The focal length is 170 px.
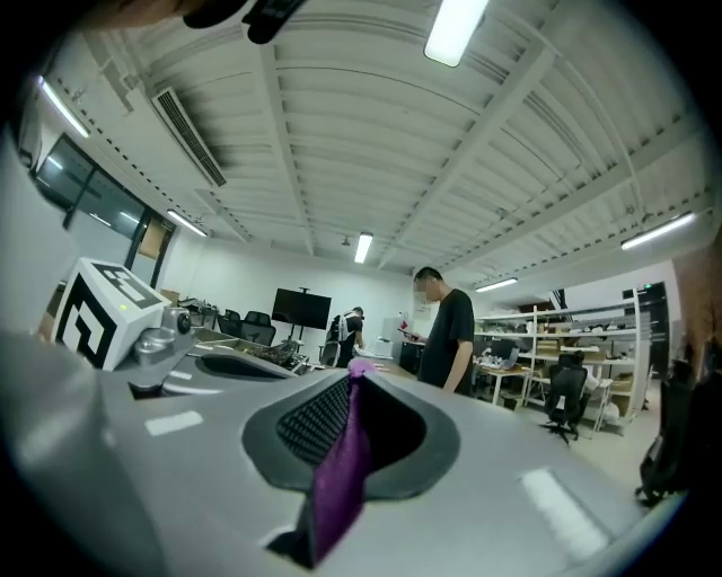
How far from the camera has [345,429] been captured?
88mm

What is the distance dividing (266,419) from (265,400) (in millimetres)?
13

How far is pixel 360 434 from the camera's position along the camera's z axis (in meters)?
0.090

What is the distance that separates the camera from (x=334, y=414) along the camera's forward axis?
0.268ft

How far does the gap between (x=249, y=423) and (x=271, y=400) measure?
0.050ft

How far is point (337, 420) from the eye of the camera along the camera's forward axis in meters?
0.084

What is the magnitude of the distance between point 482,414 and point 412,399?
3.2 cm

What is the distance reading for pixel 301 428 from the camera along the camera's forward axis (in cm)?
5.7

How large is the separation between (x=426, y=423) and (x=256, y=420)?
2.45 inches

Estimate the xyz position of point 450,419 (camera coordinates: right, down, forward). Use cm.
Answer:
(3.5, 5.6, 5.1)

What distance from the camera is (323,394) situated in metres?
0.075

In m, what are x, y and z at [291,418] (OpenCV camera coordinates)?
(-0.027, 0.055, 0.053)

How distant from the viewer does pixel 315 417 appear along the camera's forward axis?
6.7 centimetres

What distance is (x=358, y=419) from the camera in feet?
0.308
